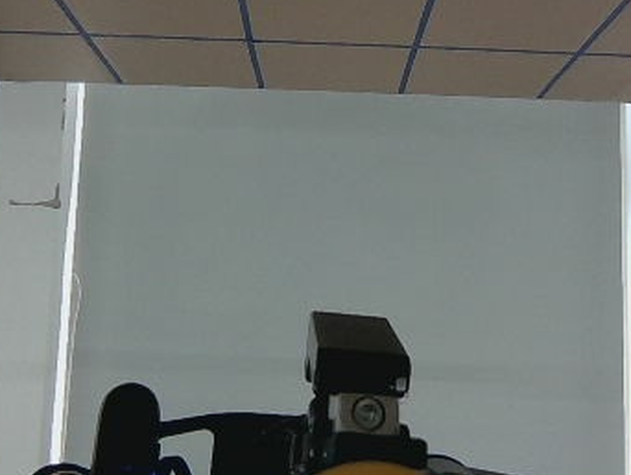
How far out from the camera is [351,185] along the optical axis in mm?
2625

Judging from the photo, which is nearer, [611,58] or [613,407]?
[611,58]

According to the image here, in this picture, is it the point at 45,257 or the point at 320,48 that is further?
the point at 45,257

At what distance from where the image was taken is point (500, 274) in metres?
2.593

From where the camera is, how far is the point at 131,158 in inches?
103.70

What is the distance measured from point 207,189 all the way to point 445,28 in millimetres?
1554

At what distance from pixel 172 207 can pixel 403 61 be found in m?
1.440

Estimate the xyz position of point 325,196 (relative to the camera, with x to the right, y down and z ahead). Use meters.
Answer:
(0.031, -0.124, 2.621)

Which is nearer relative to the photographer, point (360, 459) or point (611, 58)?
point (360, 459)

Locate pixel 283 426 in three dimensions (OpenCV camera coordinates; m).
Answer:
(-0.012, 0.071, 0.325)

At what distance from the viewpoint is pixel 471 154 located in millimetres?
2638

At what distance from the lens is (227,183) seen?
2.625 m

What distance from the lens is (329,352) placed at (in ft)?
0.842

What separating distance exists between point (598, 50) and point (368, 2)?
0.374 m

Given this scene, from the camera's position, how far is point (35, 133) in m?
2.632

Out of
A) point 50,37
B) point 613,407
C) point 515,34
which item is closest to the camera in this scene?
point 515,34

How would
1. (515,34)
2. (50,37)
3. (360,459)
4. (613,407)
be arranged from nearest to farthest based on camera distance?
(360,459), (515,34), (50,37), (613,407)

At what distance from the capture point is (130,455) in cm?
33.0

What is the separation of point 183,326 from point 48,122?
2.452 ft

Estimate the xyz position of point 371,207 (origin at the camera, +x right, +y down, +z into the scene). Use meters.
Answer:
(0.172, -0.090, 2.618)

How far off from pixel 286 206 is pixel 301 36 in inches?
55.98

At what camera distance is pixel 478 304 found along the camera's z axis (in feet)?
8.477

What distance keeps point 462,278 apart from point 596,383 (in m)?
0.506
